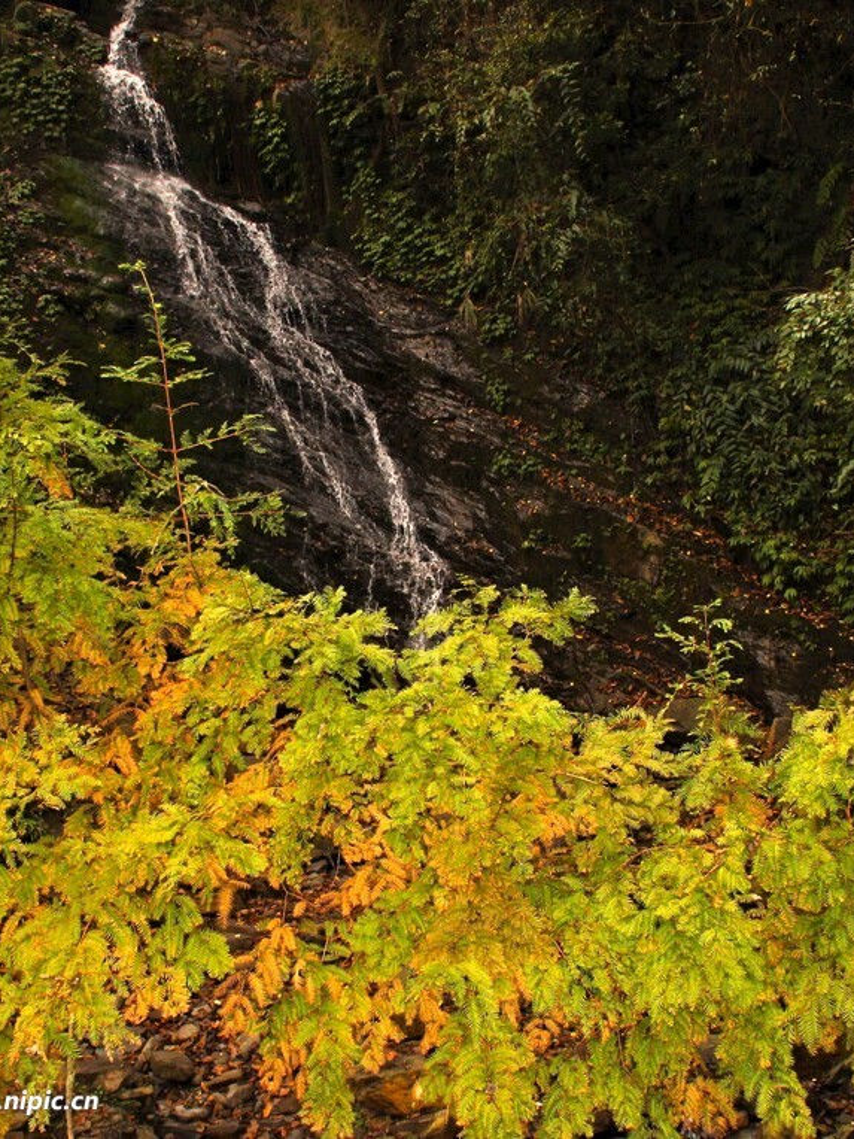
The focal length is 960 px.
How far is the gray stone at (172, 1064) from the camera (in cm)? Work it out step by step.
Edges: (149, 1066), (195, 1066)
Real size: about 27.5 cm
Size in pixels = 195 - 149 = 46 px
Depth = focal length * real size / size in pixels = 960 * 27.5 / 46 = 573.9 cm
